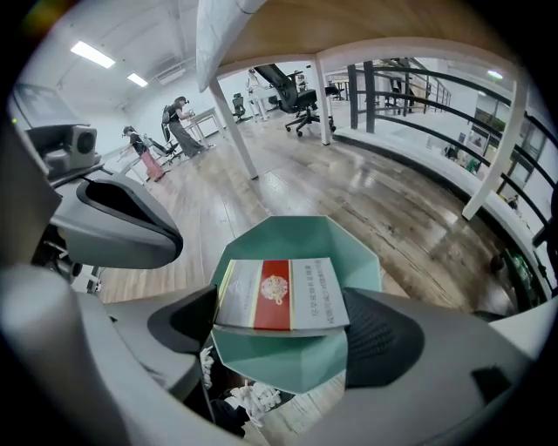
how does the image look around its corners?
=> the corners are dark and the view is bent like a fisheye lens.
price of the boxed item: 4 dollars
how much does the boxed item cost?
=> it costs 4 dollars.
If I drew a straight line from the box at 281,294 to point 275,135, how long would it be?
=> Around 186.0 centimetres.
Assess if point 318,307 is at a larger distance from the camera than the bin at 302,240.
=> No.
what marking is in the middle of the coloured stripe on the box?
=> a pale gold emblem
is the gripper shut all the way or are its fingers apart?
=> its fingers are apart, with the box between them.
